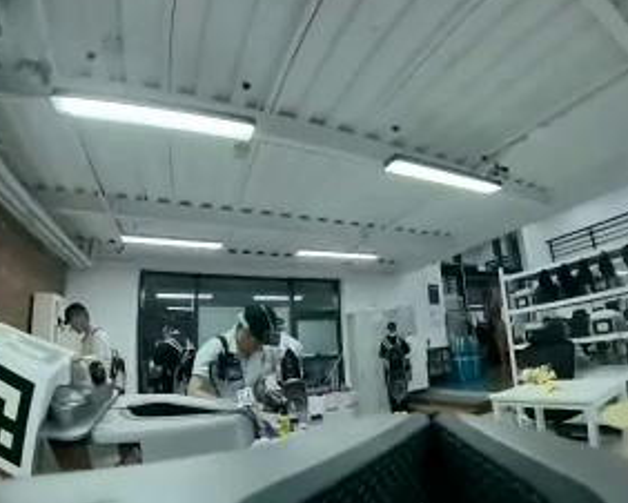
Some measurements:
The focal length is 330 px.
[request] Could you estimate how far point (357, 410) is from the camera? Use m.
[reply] 5.41 m.
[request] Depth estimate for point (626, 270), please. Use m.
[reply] 2.13 m.
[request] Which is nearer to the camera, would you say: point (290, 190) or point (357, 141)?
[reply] Point (357, 141).
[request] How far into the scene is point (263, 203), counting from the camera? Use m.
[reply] 4.10 m.
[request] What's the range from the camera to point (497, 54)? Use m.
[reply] 1.66 m.
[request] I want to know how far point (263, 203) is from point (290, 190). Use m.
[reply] 0.49 m.
